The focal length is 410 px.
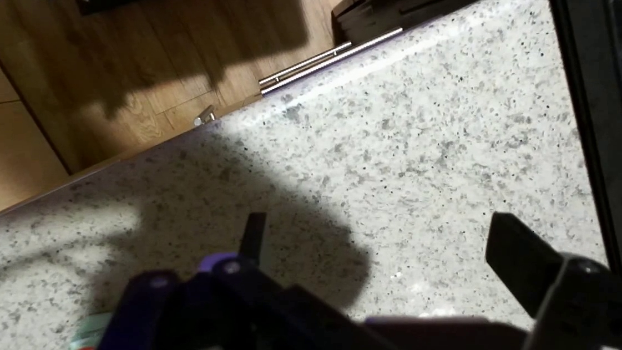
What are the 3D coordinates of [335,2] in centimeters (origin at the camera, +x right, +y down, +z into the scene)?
(7.3, -51.1, 121.6)

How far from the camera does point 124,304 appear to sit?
3.83 inches

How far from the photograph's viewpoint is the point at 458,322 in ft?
0.313

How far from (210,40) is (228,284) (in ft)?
3.906

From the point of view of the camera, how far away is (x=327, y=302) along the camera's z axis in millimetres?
402

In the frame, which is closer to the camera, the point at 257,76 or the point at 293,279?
the point at 293,279

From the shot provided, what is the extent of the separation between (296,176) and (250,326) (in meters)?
0.268

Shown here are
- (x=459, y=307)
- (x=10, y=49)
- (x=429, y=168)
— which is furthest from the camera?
(x=10, y=49)

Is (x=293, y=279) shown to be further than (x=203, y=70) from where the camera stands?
No

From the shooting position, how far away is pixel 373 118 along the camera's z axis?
36.2 cm

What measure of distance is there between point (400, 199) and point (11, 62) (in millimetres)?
1223

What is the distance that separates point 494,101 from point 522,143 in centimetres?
5.1

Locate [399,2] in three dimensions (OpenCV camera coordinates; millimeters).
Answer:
(150, -294, 702)

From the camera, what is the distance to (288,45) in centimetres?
122.5

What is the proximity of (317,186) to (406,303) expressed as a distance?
0.522 feet

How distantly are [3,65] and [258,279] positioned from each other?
53.49 inches

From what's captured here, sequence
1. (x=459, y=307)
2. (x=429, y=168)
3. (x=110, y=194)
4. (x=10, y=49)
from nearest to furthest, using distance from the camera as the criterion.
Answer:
(x=110, y=194), (x=429, y=168), (x=459, y=307), (x=10, y=49)

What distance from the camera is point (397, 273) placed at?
15.95 inches

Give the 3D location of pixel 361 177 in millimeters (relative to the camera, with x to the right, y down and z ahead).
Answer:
(46, 3, 374)

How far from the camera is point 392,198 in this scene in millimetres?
383

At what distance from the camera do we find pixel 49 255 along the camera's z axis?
13.62 inches

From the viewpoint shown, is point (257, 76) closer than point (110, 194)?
No

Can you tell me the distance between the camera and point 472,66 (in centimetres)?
36.3
